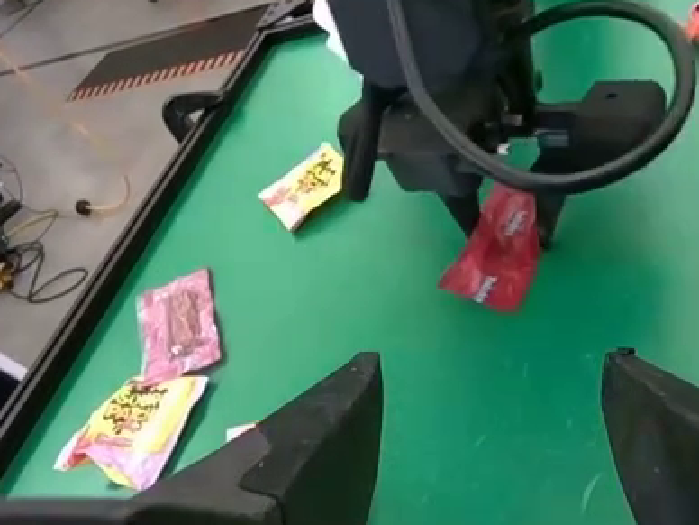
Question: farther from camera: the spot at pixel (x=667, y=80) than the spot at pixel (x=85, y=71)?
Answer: no

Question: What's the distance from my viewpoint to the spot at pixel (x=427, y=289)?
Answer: approximately 0.38 meters

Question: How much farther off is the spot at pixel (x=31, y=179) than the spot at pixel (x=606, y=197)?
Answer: approximately 2.79 meters

